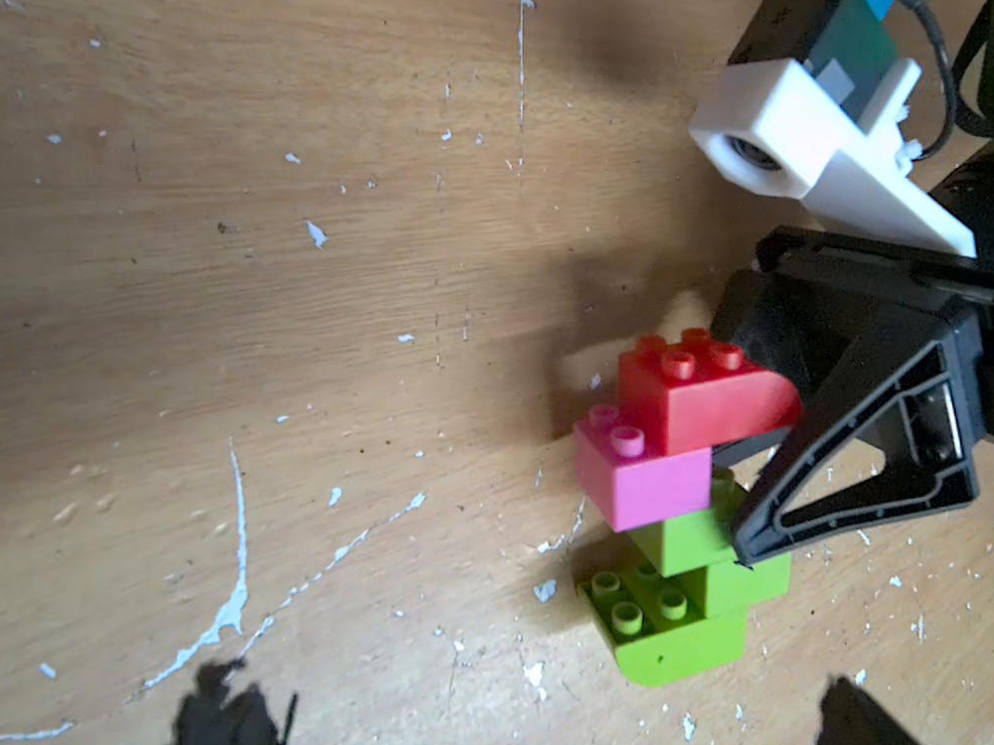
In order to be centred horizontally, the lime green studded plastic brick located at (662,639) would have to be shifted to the left.
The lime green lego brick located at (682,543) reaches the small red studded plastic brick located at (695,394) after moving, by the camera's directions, 0.2 centimetres right, 4.4 centimetres up and 0.8 centimetres back.
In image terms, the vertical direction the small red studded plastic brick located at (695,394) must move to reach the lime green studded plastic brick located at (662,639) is down.
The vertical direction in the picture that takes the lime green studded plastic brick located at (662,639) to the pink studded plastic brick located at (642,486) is up.
